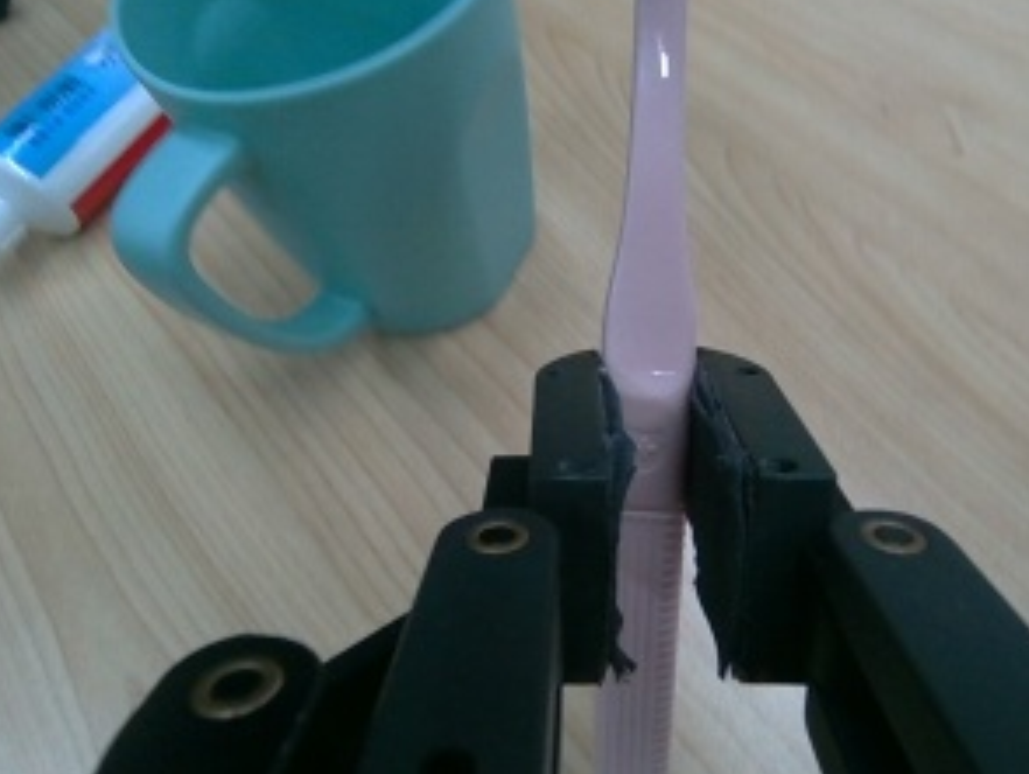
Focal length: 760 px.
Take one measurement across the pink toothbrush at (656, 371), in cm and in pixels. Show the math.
Actual size: about 1.0 cm
Edge pixels: (606, 370), (690, 372)
Size in pixels = sqrt((690 - 606)^2 + (372 - 370)^2) = 84 px
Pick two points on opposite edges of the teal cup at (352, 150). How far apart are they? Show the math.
Actual size: about 8.9 cm
Edge pixels: (155, 150), (526, 150)
Size in pixels = 526 - 155 = 371 px
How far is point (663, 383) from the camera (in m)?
0.094
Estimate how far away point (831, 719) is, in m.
0.072
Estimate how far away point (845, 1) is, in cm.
28.5
